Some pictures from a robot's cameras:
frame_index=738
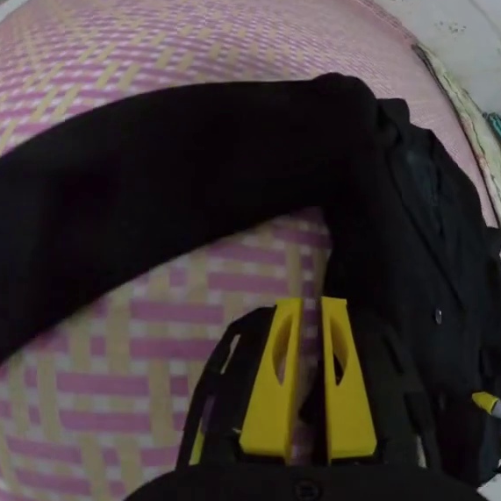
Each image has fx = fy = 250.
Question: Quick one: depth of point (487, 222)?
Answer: 21.0 in.

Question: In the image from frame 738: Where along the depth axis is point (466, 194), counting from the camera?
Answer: 15.0 in.

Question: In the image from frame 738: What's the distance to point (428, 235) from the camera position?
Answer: 10.9 in.

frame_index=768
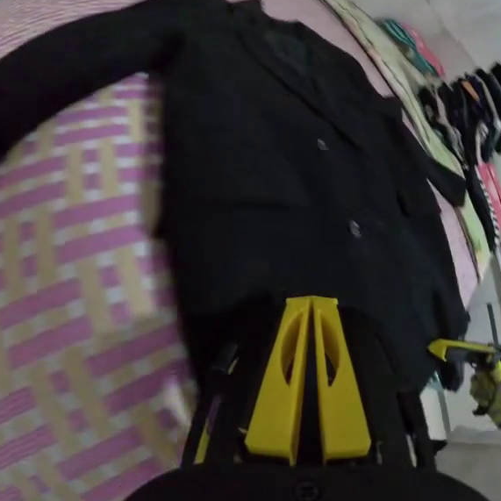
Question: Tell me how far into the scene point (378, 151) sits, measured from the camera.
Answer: 15.7 in.

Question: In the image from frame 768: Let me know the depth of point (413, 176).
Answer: 16.7 in.

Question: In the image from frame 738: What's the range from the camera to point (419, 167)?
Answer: 12.9 in.

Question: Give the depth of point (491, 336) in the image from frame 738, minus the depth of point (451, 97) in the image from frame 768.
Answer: -14.6 in.

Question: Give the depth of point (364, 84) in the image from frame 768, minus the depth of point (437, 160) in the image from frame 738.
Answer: 4.0 in.

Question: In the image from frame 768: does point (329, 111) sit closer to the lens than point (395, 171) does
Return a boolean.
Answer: True

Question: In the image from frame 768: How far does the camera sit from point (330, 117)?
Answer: 13.5 in.

